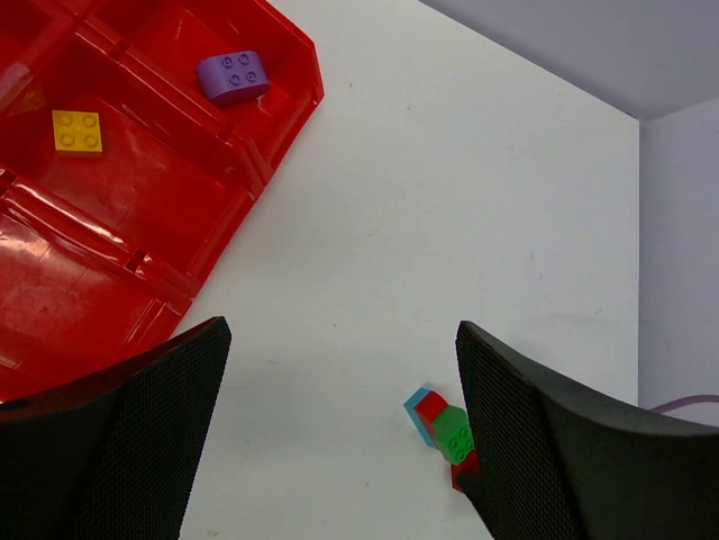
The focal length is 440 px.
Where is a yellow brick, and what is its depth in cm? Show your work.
Pixel: (75, 128)
Opposite edges: (77, 111), (77, 154)
Apparent span = 154 − 111 = 43 px
True span ≈ 3.4 cm
Distance from the camera = focal length × true span / apparent span = 440 × 3.4 / 43 = 34.8 cm
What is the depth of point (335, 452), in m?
0.461
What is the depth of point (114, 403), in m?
0.081
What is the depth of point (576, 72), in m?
0.690
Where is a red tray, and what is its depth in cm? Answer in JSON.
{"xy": [114, 239], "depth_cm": 29.9}
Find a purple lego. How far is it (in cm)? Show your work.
Pixel: (230, 78)
Opposite edges: (201, 85), (263, 70)
Apparent span = √((263 − 201)² + (85 − 70)²) = 64 px
True span ≈ 5.7 cm
Distance from the camera = focal length × true span / apparent span = 440 × 5.7 / 64 = 39.2 cm
